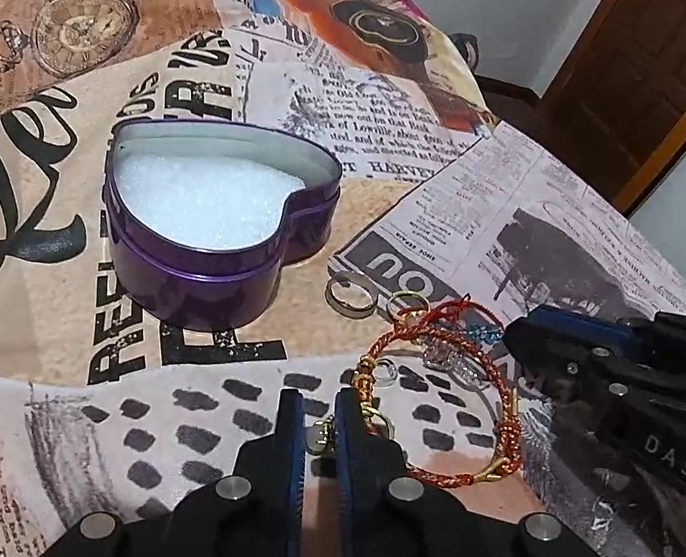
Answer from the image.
Estimate the distance that separates the purple heart-shaped tin at pixel (220,275) and point (483,78). Answer: about 213.9 cm
Point (261,402) farther than point (313,506) by? Answer: about 2.5 cm
the depth at the small gold charm at pixel (321,440)? Answer: about 12.2 cm
what depth is point (483,78) at Answer: about 189.9 cm
Between point (473,347) and the purple heart-shaped tin at pixel (220,275), what's closest to the camera? Answer: the purple heart-shaped tin at pixel (220,275)
How far away does point (57,166) sit from the point where this was shot? Answer: about 20.0 cm
Point (237,352) or point (6,479): which one is nearer the camera? Answer: point (6,479)
Between the small gold charm at pixel (321,440) and point (57,166), what's the distance? Answer: about 20.2 cm
